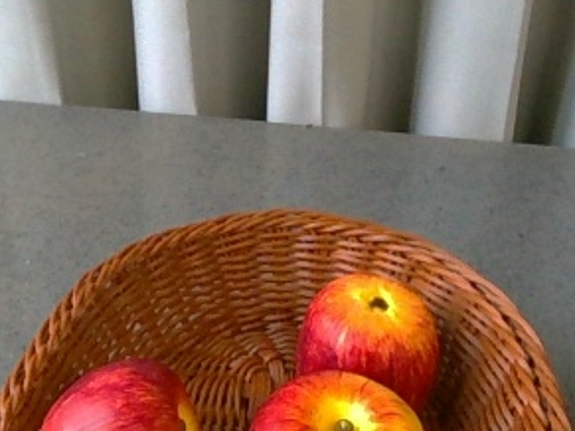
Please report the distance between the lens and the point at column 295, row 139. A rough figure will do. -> 69 centimeters
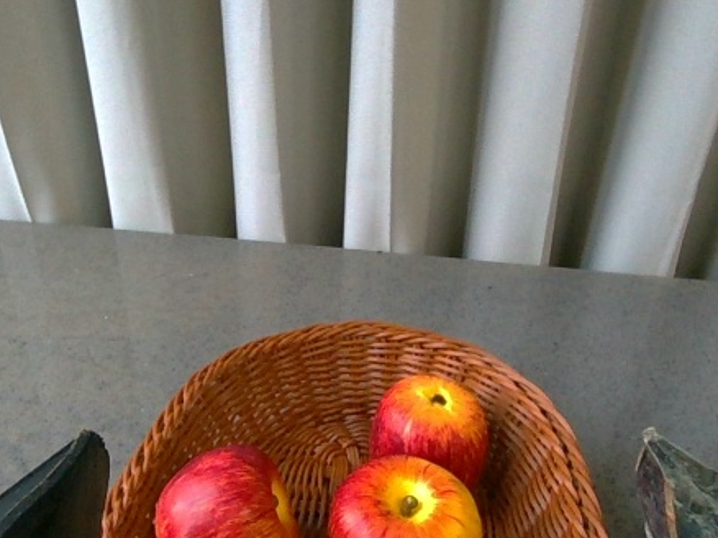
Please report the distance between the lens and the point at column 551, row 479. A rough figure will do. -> 34 centimeters
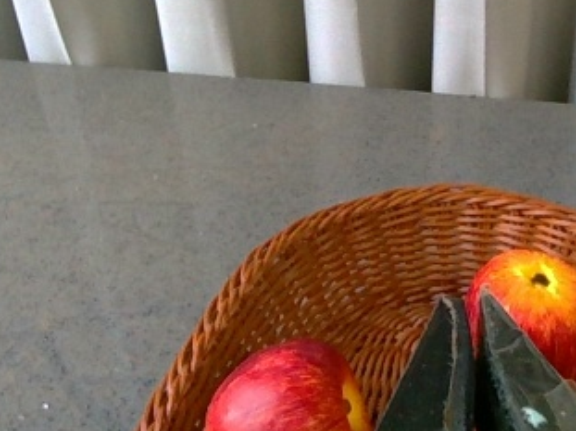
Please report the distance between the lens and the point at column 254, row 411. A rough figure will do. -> 30 centimeters
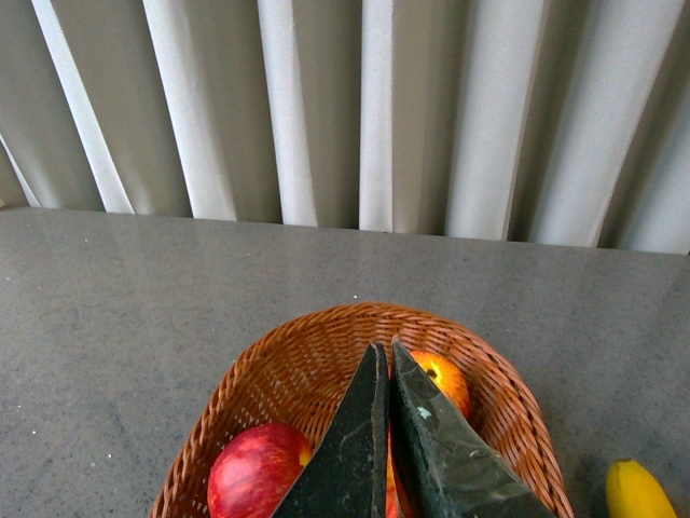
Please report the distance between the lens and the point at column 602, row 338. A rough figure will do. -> 46 centimeters
